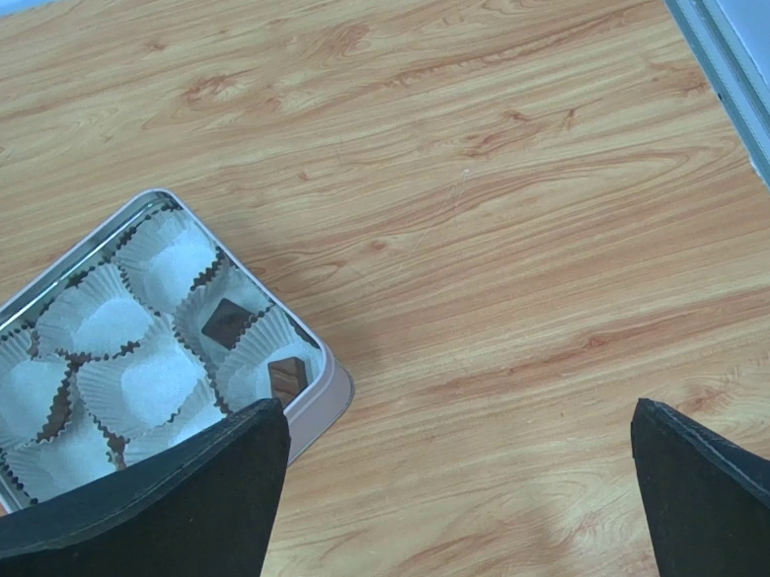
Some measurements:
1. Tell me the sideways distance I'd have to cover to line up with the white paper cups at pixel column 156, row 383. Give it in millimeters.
Left 182 mm.
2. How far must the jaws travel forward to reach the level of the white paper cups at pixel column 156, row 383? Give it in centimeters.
14.2 cm.
